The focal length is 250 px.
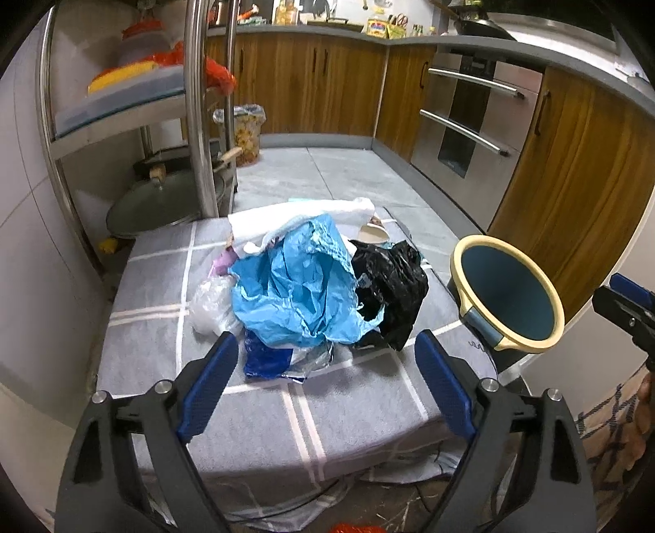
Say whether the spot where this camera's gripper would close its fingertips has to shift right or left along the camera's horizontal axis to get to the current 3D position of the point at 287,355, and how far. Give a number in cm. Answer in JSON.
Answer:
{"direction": "left", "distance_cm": 3.7}

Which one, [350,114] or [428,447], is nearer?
[428,447]

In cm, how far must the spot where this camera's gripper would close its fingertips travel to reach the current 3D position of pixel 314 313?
10.5

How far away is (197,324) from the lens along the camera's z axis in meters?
0.252

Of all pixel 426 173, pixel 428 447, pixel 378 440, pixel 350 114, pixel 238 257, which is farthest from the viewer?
pixel 350 114

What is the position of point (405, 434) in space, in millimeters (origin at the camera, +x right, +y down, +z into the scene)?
(86, 175, 216)

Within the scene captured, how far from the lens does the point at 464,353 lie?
27.8 cm

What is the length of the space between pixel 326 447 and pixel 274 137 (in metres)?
1.534

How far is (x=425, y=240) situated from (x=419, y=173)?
427 mm

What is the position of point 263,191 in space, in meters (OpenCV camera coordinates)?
(-0.258, -0.328, 1.000)

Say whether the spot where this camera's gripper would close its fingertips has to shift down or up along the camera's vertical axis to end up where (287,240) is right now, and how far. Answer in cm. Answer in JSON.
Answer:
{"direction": "up", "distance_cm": 6.5}

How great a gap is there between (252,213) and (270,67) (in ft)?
4.344

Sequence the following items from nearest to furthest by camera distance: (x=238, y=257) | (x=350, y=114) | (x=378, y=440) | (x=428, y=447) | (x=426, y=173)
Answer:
(x=378, y=440) < (x=238, y=257) < (x=428, y=447) < (x=426, y=173) < (x=350, y=114)

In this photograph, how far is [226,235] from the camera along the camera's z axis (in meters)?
0.407

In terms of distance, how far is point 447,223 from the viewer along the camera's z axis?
3.093 ft

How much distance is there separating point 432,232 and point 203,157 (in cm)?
82.1

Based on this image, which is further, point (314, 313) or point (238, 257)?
point (238, 257)

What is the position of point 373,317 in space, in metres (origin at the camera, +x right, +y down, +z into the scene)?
(0.046, 0.045, 0.228)

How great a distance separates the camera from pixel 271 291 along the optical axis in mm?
257

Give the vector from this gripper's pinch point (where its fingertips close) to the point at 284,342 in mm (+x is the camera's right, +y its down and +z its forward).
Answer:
(-35, 31, 86)

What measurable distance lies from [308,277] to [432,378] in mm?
176

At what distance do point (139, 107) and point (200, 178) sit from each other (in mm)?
178

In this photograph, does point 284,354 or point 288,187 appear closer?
point 284,354

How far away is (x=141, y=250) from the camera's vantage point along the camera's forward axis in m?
0.359

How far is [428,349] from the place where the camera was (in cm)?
9.4

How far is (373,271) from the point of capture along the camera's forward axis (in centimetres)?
23.1

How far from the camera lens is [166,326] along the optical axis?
0.269 metres
